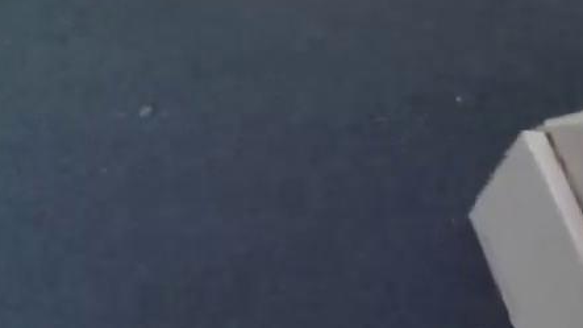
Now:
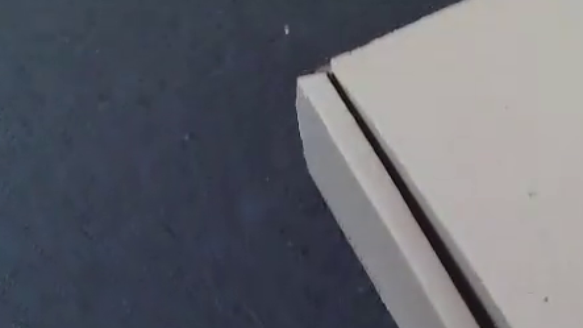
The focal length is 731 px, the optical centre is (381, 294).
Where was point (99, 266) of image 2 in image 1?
[283, 256]
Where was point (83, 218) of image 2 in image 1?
[274, 214]
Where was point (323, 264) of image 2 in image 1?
[469, 290]
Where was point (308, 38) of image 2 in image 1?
[478, 113]
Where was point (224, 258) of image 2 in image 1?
[392, 271]
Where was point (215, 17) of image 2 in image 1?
[405, 78]
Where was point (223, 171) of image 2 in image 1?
[400, 203]
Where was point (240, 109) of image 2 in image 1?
[419, 157]
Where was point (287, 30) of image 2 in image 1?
[462, 103]
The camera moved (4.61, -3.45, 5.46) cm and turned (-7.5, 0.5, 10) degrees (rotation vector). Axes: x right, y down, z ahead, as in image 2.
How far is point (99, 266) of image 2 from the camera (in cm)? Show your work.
In image 1: (283, 256)
Lens distortion: too large to triangulate
Depth by eye ≈ 21.9 cm
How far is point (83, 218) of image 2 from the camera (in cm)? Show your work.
In image 1: (274, 214)
Lens distortion: too large to triangulate
Depth by eye ≈ 22.0 cm
